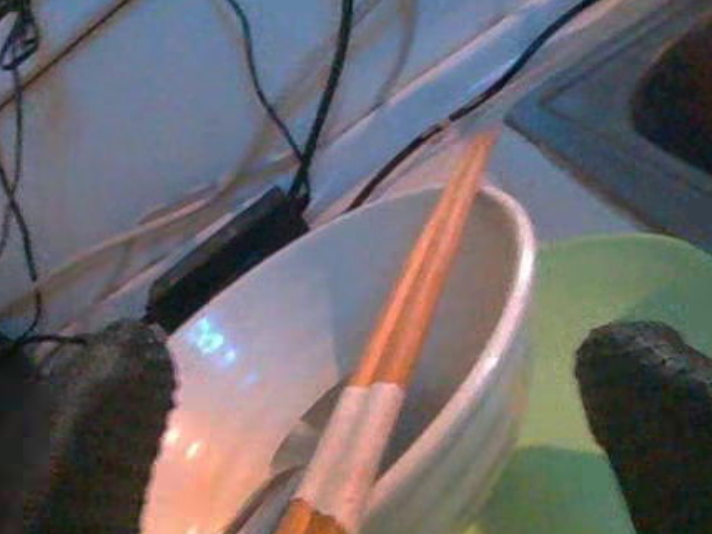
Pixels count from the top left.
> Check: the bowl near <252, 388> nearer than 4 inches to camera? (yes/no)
no
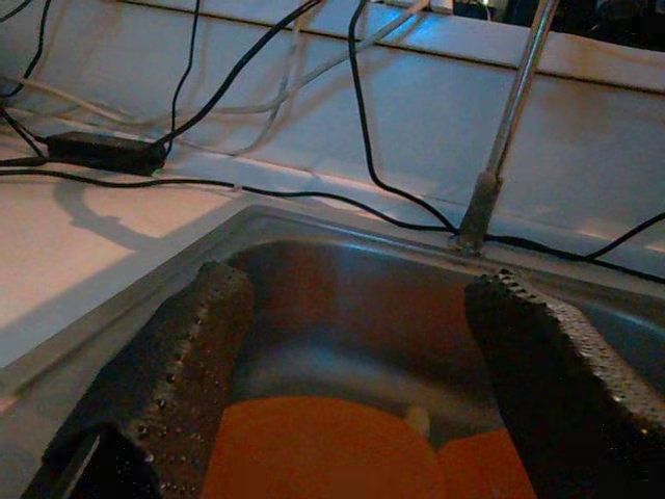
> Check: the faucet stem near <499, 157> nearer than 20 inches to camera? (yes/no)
yes
